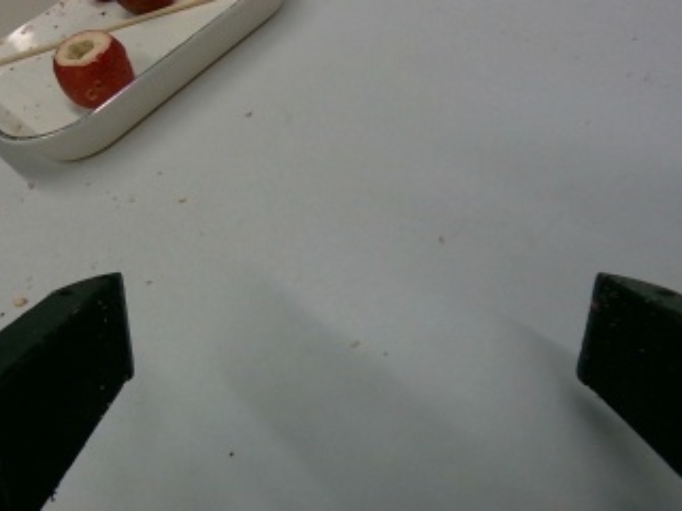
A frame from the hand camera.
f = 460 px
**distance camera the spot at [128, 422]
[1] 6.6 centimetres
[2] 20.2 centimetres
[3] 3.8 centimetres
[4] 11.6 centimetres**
[4] 11.6 centimetres

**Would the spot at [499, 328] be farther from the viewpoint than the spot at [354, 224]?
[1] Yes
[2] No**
[2] No

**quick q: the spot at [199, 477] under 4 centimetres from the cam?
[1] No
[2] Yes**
[1] No

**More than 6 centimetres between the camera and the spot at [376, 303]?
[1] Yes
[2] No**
[1] Yes

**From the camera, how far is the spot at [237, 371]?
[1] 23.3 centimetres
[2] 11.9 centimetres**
[2] 11.9 centimetres

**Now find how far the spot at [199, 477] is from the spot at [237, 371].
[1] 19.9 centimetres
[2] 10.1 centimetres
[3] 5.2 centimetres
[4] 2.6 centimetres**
[4] 2.6 centimetres

